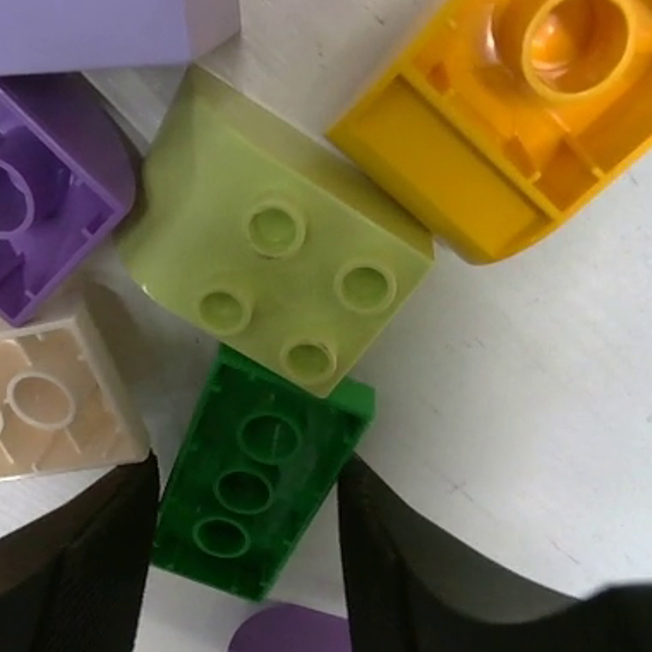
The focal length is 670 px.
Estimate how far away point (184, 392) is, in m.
0.143
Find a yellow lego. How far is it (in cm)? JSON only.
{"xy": [543, 81], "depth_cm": 8.5}
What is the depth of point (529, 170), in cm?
9.1
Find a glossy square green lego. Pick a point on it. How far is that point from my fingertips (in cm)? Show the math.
Where the fingertips would meet: at (246, 467), depth ~ 14.9 cm
Glossy square green lego: at (261, 237), depth ~ 10.2 cm
Ahead = object depth - fingertip depth = 10.2 - 14.9 = -4.7 cm
Right of the fingertips ~ 0.4 cm
Down from the fingertips ~ -4.0 cm
Total distance = sqrt(ahead**2 + right**2 + down**2) = sqrt((-4.7)**2 + 0.4**2 + (-4.0)**2) = 6.2 cm
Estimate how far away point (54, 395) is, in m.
0.126
